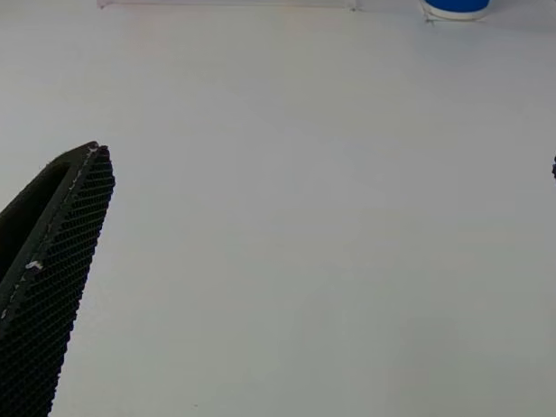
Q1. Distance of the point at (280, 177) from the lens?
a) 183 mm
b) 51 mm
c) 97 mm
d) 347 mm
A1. d)

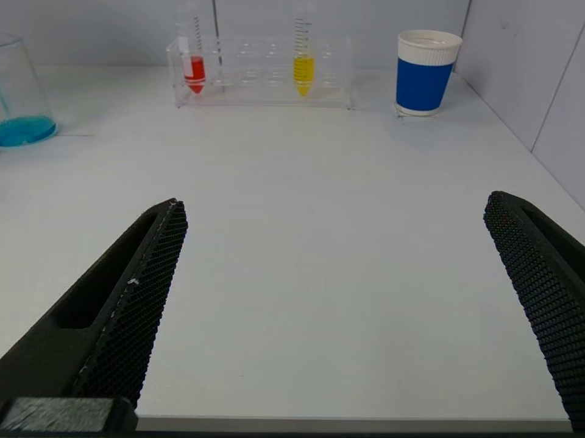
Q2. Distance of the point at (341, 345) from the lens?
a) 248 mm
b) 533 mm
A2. a)

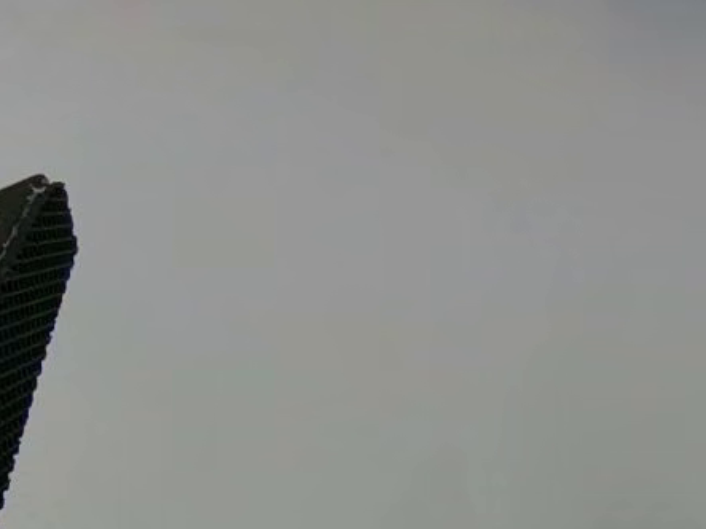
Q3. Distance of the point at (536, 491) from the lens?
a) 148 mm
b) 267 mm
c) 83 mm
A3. b)

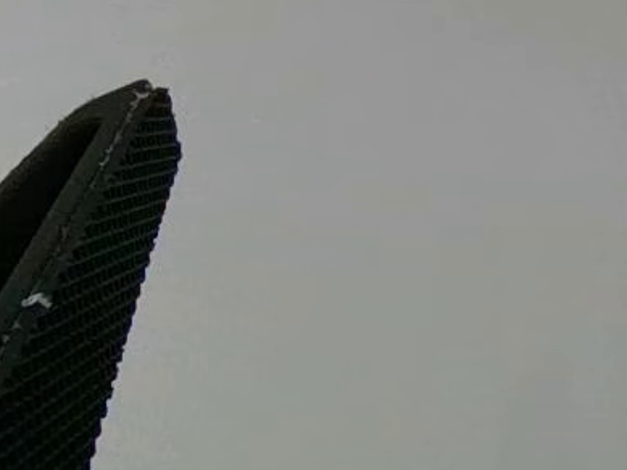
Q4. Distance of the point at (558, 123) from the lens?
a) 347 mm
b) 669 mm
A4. a)

